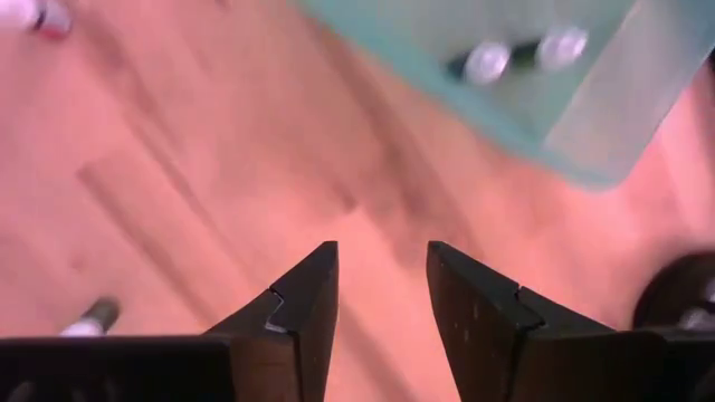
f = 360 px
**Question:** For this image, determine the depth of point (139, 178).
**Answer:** 0.218 meters.

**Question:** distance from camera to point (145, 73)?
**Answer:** 0.206 meters.

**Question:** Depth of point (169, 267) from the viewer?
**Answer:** 0.232 meters.

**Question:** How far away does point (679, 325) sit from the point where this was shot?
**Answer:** 0.281 meters.

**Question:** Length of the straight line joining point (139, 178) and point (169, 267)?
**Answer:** 0.059 meters.

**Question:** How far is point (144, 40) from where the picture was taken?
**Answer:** 0.202 meters.

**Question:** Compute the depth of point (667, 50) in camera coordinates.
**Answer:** 0.257 meters.

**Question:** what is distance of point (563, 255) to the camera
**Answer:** 0.281 meters.

